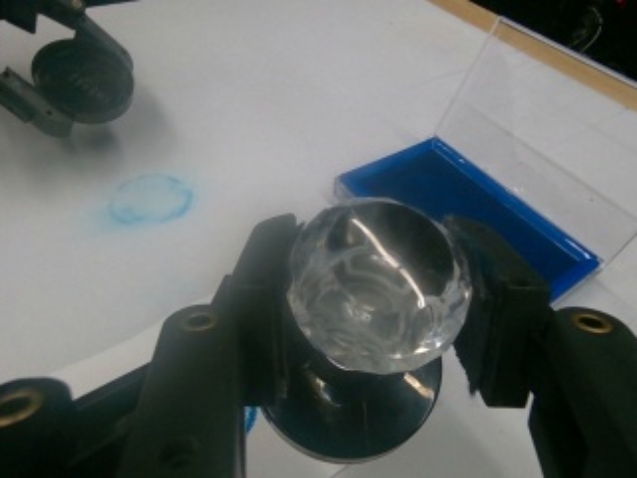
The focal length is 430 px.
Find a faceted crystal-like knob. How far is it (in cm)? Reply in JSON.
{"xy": [379, 293], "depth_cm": 7.9}
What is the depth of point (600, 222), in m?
0.260
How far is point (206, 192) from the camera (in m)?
0.273
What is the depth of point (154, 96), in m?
0.340
